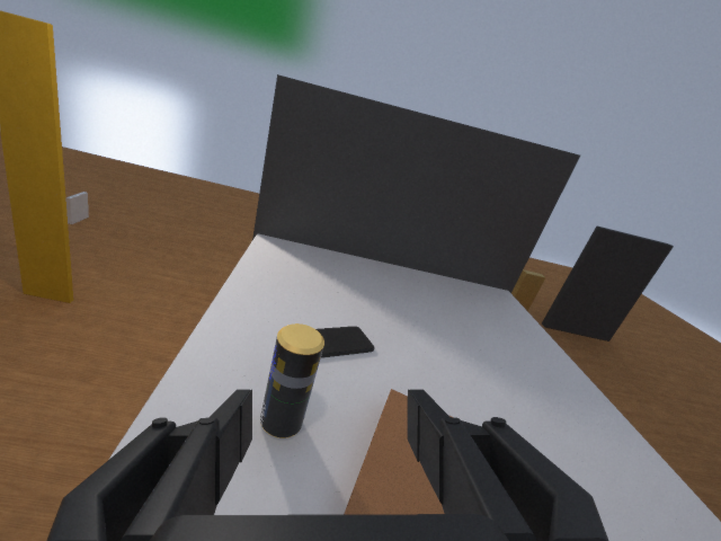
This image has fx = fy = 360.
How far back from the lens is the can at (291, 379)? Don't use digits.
three hundred eighty millimetres

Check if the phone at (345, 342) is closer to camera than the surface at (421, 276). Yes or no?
yes

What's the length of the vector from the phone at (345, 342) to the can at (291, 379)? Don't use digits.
two hundred forty-four millimetres

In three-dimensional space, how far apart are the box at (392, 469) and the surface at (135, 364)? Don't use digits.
one thousand six hundred thirty millimetres

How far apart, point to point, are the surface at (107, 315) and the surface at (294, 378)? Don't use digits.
one thousand nine hundred forty-seven millimetres

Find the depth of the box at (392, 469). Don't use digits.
three hundred ninety-two millimetres

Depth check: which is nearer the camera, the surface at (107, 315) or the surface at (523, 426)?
the surface at (523, 426)

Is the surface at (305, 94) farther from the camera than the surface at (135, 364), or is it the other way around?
the surface at (135, 364)

